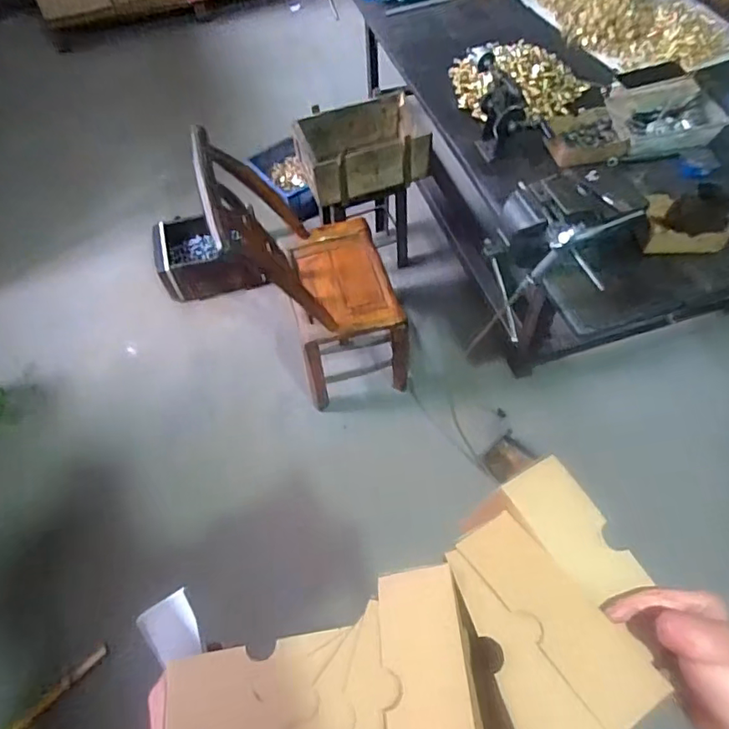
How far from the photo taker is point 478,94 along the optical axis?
1.429 metres

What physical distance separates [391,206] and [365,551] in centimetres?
119.7

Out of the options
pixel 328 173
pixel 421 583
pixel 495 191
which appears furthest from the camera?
pixel 328 173

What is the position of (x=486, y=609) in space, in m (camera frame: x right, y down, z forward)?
(0.089, 0.180, 0.384)

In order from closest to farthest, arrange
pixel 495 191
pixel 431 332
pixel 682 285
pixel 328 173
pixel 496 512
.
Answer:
pixel 496 512, pixel 682 285, pixel 495 191, pixel 328 173, pixel 431 332

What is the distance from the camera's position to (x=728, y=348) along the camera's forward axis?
1760 millimetres

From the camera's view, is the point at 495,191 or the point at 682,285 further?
the point at 495,191

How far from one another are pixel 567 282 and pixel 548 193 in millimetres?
195

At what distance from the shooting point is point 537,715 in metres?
0.336

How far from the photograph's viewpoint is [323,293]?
4.886 ft

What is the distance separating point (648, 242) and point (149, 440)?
152.3cm

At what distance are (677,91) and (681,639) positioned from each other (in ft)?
4.824

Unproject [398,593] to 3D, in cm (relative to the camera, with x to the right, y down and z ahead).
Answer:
(2.5, 17.4, 39.7)

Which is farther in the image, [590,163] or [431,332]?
[431,332]

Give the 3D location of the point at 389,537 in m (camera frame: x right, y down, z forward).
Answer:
(0.073, 0.499, 1.512)

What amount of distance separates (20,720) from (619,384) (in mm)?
1938

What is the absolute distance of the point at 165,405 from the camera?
1800mm

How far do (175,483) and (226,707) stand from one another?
1.386 m

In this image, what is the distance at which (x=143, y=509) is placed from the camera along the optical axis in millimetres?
1659

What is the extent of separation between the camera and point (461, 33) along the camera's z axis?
1978 millimetres

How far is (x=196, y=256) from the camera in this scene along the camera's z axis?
6.475ft

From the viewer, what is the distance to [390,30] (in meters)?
2.051

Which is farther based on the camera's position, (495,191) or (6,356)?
(6,356)
